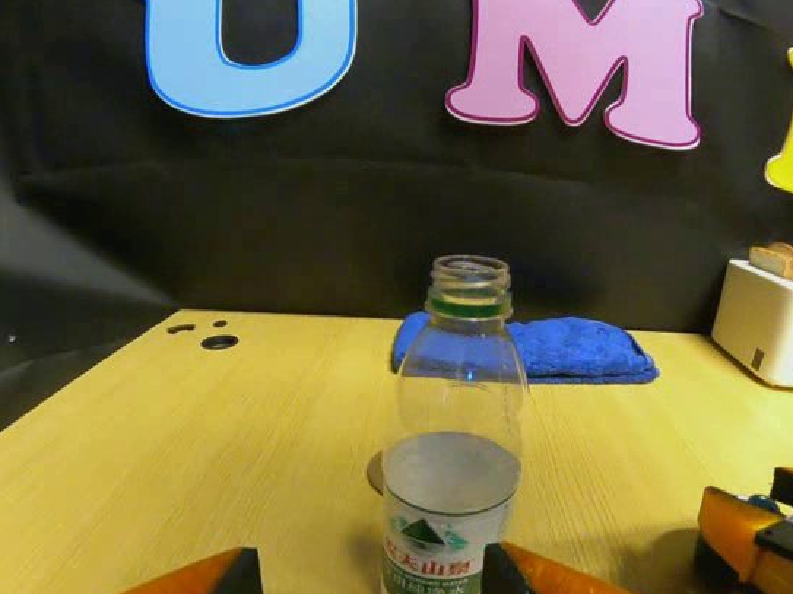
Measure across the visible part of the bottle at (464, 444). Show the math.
Actual span ≈ 5.2 cm
Opposite edges: (389, 439), (520, 448)
Span in pixels = √((520 − 389)² + (448 − 439)²) = 131 px
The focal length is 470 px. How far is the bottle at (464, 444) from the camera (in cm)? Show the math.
Distance = focal length × actual span ÷ span in pixels = 470 × 5.2 ÷ 131 = 18.7 cm
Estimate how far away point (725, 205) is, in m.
0.54
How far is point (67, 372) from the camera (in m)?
0.65
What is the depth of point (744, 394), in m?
0.48
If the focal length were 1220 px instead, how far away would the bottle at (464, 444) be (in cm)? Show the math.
Distance = focal length × actual span ÷ span in pixels = 1220 × 5.2 ÷ 131 = 48.4 cm
